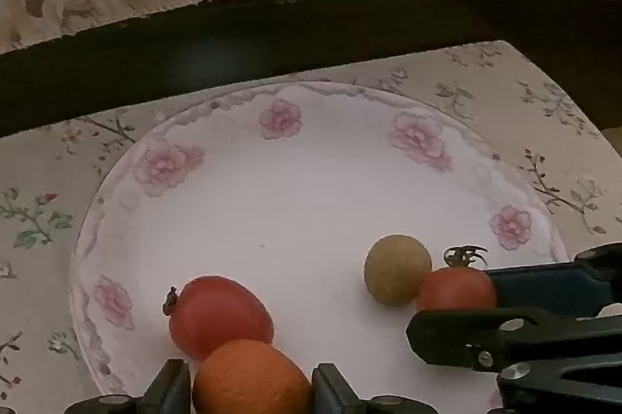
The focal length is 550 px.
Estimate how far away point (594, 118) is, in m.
0.426
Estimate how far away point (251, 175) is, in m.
0.241
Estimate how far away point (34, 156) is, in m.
0.260
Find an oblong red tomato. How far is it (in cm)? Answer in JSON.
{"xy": [219, 315], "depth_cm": 17.7}
